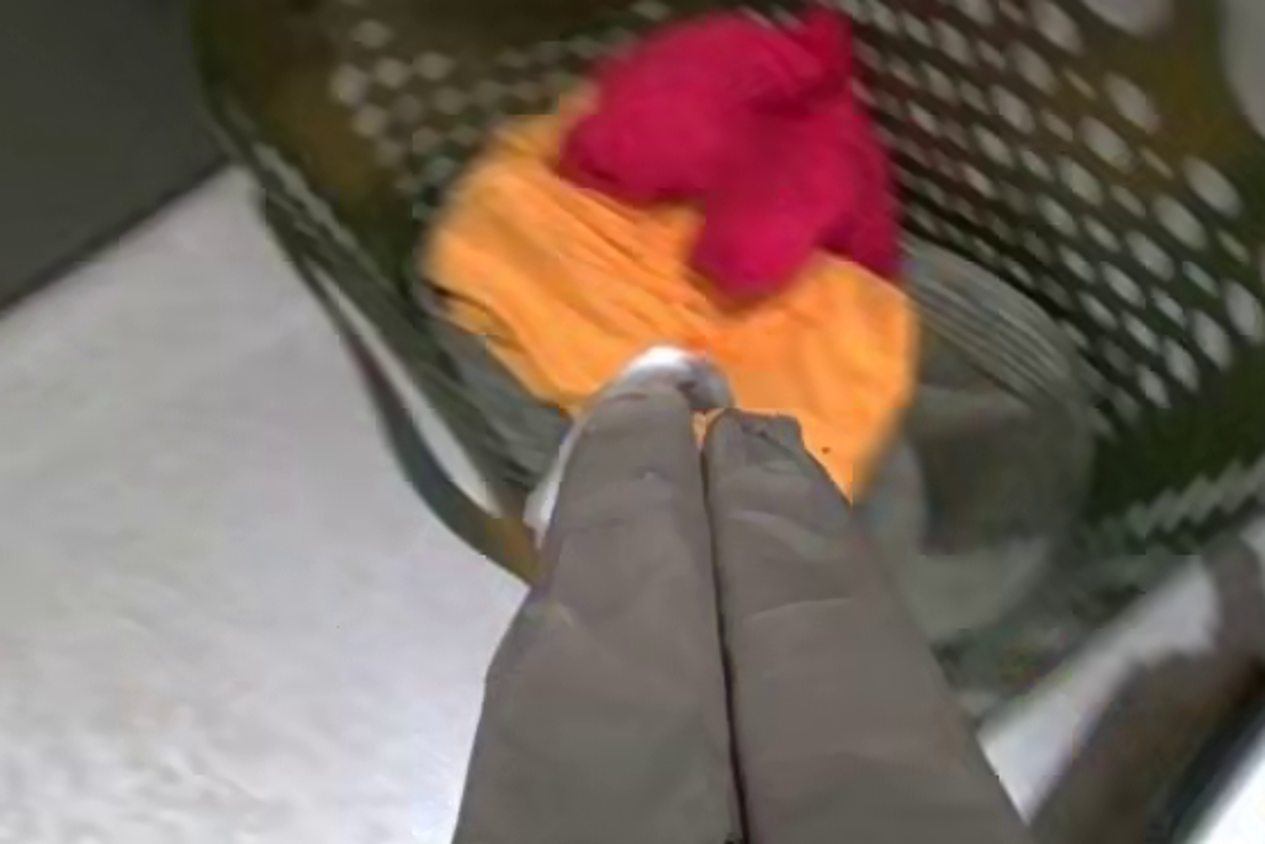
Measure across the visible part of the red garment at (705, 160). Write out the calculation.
Actual size ≈ 13.2 cm
Endpoints: (576, 180), (872, 135)
Size in the image = √((872 − 576)² + (180 − 135)²) = 299 px
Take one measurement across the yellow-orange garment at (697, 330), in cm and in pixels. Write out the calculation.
Actual size ≈ 22.7 cm
Endpoints: (452, 201), (892, 433)
Size in the image = √((892 − 452)² + (433 − 201)²) = 497 px
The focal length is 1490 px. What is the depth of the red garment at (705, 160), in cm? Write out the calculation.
Depth = focal length × actual size / size in the image = 1490 × 13.2 / 299 = 65.8 cm
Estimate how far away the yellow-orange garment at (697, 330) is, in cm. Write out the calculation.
Depth = focal length × actual size / size in the image = 1490 × 22.7 / 497 = 68.1 cm
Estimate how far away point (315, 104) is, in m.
0.61
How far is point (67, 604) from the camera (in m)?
0.78
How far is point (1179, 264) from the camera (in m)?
0.53
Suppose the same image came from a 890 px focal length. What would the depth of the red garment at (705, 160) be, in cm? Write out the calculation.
Depth = focal length × actual size / size in the image = 890 × 13.2 / 299 = 39.3 cm
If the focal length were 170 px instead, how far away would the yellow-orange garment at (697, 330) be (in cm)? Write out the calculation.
Depth = focal length × actual size / size in the image = 170 × 22.7 / 497 = 7.8 cm
